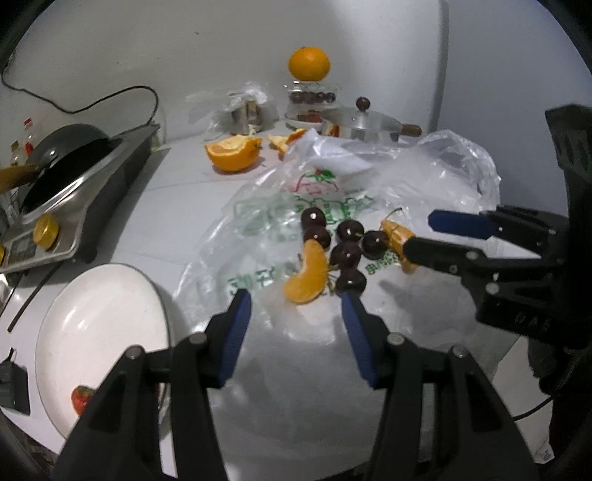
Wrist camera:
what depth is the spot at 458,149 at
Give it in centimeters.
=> It's 19 centimeters away.
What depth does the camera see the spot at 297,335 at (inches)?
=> It's 6 inches away.
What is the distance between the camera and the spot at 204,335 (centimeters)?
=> Around 8 centimeters.
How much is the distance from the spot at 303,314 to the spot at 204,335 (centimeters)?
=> Looks like 11 centimeters.
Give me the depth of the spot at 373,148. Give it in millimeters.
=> It's roughly 215 millimeters from the lens.
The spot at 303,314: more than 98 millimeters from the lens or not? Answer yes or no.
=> Yes.
